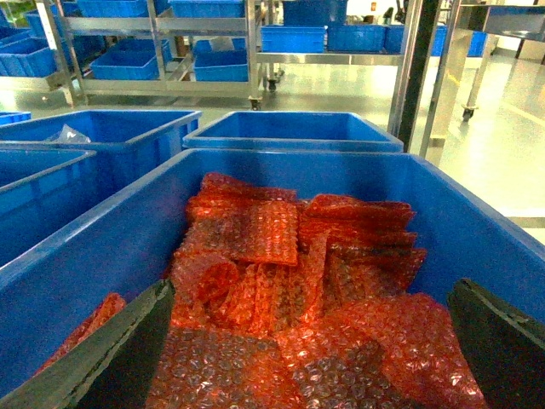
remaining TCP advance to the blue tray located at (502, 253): 14.3 cm
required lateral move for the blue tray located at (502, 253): right
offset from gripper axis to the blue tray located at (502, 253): 16.7 cm to the right and 9.3 cm down
